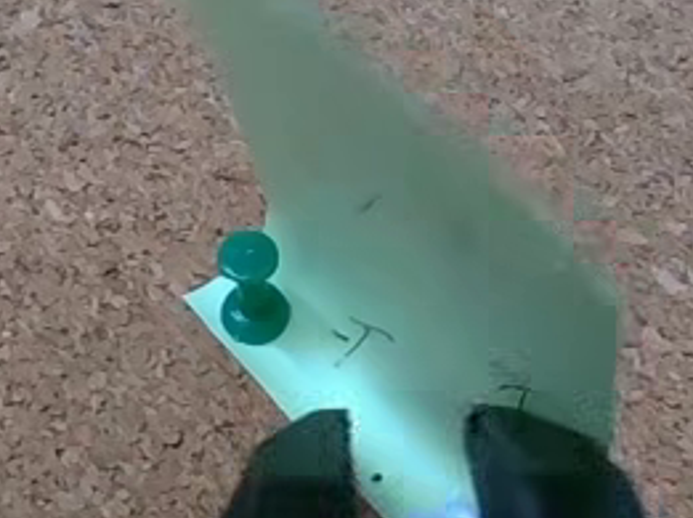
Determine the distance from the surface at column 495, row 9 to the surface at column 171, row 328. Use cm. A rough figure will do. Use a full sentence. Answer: The surface at column 171, row 328 lies at a distance from the surface at column 495, row 9 of about 8 cm.
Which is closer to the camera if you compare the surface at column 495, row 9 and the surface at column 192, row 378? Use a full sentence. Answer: Of the surface at column 495, row 9 and the surface at column 192, row 378, the shallower in depth is the surface at column 192, row 378.
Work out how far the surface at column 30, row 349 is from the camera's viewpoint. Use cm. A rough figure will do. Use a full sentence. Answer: The surface at column 30, row 349 has a depth from the camera of 12 cm.
